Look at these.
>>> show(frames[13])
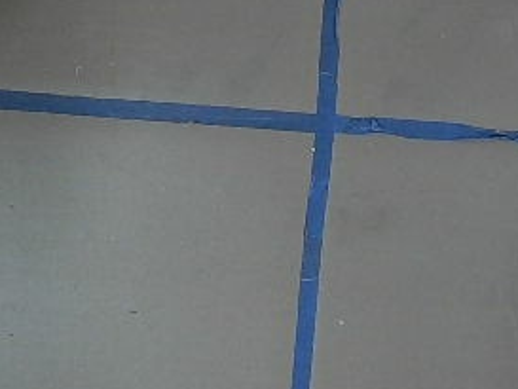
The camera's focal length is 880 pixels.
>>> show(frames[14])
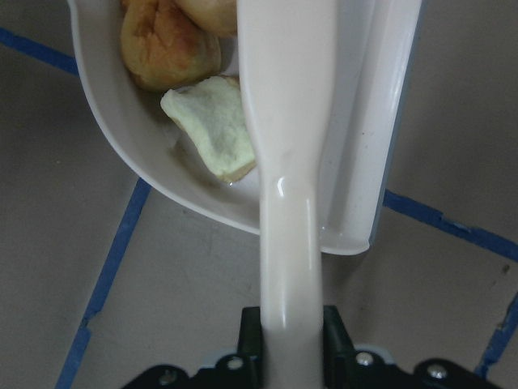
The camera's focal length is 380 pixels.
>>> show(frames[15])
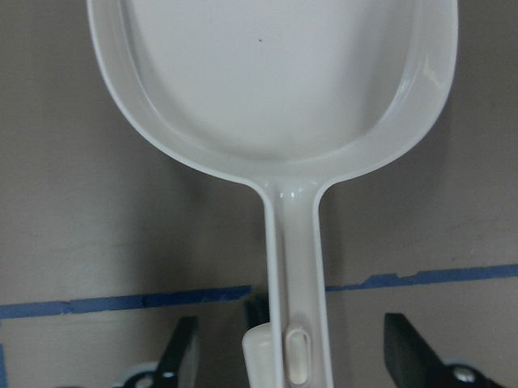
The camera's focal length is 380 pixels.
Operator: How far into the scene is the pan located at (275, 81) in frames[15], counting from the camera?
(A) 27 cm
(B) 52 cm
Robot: (A) 27 cm
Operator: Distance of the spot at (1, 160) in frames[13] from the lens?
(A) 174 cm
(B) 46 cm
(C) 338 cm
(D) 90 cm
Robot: (B) 46 cm
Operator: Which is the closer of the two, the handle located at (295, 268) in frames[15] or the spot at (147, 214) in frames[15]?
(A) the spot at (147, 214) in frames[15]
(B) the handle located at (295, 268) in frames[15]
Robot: (B) the handle located at (295, 268) in frames[15]
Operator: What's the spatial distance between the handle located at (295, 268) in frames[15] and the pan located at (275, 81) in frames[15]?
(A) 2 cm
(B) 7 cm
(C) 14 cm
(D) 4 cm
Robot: (C) 14 cm
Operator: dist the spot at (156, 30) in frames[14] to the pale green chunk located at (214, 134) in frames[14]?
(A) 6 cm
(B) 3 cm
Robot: (A) 6 cm
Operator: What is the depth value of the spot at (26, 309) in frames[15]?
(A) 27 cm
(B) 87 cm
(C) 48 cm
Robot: (A) 27 cm
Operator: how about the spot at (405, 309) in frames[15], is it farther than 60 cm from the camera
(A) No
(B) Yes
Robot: (A) No
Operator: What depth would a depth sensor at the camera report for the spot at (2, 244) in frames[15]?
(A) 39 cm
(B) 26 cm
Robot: (B) 26 cm
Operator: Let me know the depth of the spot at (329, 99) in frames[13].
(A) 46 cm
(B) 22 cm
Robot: (A) 46 cm
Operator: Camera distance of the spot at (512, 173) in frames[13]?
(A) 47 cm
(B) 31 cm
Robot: (A) 47 cm
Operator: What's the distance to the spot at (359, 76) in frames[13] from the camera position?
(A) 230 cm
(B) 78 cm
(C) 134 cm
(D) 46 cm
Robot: (D) 46 cm
